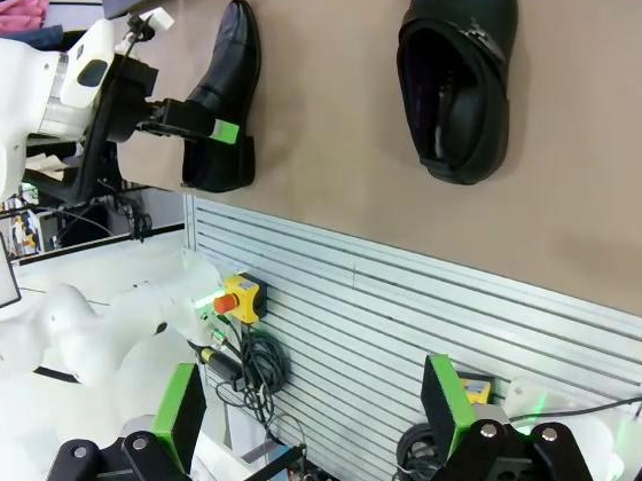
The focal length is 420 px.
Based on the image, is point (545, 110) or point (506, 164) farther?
point (506, 164)

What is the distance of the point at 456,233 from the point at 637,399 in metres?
0.344

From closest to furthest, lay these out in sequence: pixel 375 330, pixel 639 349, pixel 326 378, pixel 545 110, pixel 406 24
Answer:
pixel 406 24 < pixel 545 110 < pixel 639 349 < pixel 375 330 < pixel 326 378

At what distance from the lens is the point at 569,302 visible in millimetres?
456

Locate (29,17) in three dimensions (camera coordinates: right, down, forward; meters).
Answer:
(-1.304, -1.022, 1.347)

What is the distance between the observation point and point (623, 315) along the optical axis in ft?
1.340

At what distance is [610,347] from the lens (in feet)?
1.391

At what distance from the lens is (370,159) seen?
0.453m

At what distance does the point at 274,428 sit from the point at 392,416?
1.269 feet

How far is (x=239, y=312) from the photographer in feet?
2.715

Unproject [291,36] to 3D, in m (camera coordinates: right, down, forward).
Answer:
(-0.035, -0.260, 0.485)

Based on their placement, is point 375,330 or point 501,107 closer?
point 501,107

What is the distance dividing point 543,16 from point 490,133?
0.442 ft

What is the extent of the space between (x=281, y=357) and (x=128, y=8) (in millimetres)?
772

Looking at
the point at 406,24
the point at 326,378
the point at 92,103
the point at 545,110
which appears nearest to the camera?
the point at 406,24

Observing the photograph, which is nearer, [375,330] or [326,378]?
[375,330]

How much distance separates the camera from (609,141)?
0.286m

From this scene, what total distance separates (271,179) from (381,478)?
62.9 centimetres

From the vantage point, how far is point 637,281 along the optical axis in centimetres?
28.9

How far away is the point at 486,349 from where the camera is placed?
0.548 metres

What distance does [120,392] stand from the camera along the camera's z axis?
1.268 meters

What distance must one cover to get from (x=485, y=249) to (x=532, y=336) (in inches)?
7.94

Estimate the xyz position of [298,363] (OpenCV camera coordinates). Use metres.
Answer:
(-0.045, 0.255, 0.834)
